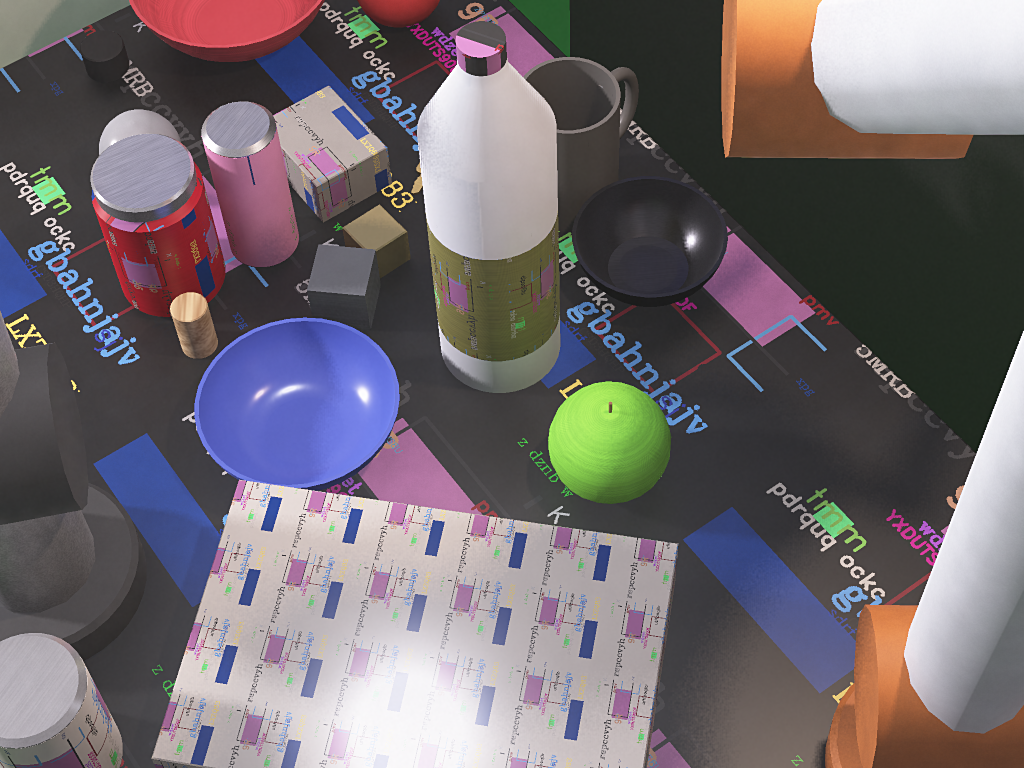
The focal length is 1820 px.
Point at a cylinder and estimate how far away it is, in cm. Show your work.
Pixel: (104, 56)
Opposite edges: (97, 32), (113, 80)
Size in the image = √((113 − 97)² + (80 − 32)²) = 51 px
Physical size ≈ 4.1 cm
Distance = focal length × physical size ÷ size in the image = 1820 × 4.1 ÷ 51 = 146.3 cm
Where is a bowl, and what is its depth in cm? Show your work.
Pixel: (297, 404)
Opposite edges: (198, 387), (396, 416)
Size in the image = √((396 − 198)² + (416 − 387)²) = 200 px
Physical size ≈ 14.1 cm
Distance = focal length × physical size ÷ size in the image = 1820 × 14.1 ÷ 200 = 128.3 cm
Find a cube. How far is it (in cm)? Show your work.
Pixel: (379, 238)
Opposite edges: (357, 219), (401, 264)
Size in the image = √((401 − 357)² + (264 − 219)²) = 63 px
Physical size ≈ 4.7 cm
Distance = focal length × physical size ÷ size in the image = 1820 × 4.7 ÷ 63 = 135.8 cm
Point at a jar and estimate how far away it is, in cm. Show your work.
Pixel: (157, 222)
Opposite edges: (130, 137), (181, 293)
Size in the image = √((181 − 130)² + (293 − 137)²) = 164 px
Physical size ≈ 11.9 cm
Distance = focal length × physical size ÷ size in the image = 1820 × 11.9 ÷ 164 = 132.1 cm
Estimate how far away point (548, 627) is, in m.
1.142
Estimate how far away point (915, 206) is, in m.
1.574
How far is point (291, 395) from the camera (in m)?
1.311
